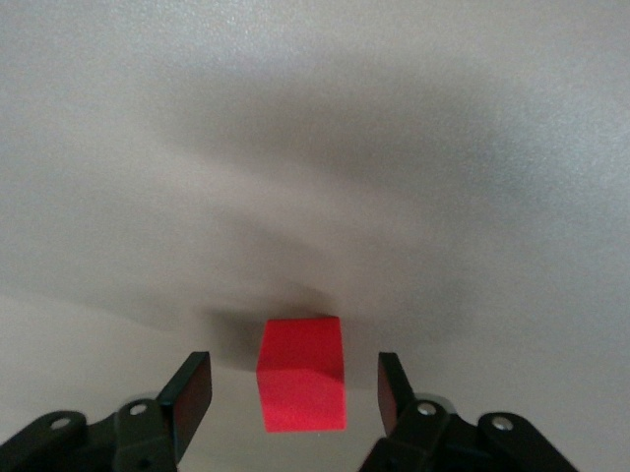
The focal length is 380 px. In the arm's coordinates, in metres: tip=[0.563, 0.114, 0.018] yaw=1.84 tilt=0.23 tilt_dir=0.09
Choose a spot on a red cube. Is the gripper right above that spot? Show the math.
Red cube: at (302, 374)
Going straight down, the gripper lands at: (293, 384)
Error right in the picture ≈ 0.005 m
Error up in the picture ≈ 0.016 m
Picture right, in the arm's axes = (cos(yaw), sin(yaw)) = (cos(1.84), sin(1.84)) = (-0.266, 0.964)
Picture up, in the arm's axes = (-sin(yaw), cos(yaw)) = (-0.964, -0.266)
Move = error right × picture right + error up × picture up = 0.005 × (-0.266, 0.964) + 0.016 × (-0.964, -0.266) = (-0.017, 0.001) m
Target = tip + move = (0.563, 0.114) + (-0.017, 0.001) = (0.546, 0.115) m
Distance to move = √((-0.017)² + 0.001²) = 0.017 m
Lined up (within 0.02 m)? 0.017 < 0.02, so yes
